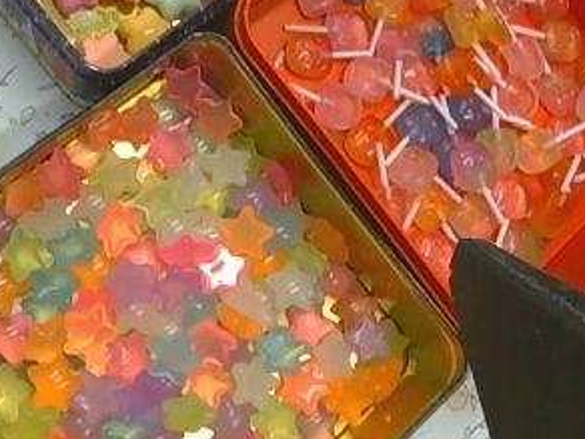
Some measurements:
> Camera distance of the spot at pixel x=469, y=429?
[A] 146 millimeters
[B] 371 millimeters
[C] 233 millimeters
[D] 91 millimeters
B
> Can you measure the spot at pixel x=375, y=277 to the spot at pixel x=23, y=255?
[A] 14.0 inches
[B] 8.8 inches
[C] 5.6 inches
C
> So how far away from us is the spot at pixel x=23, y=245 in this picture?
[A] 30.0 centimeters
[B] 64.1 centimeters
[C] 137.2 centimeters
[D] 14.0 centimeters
A
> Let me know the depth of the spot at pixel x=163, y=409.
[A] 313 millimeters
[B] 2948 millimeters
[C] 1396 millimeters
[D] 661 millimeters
A
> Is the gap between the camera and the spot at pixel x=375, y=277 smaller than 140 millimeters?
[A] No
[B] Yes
A
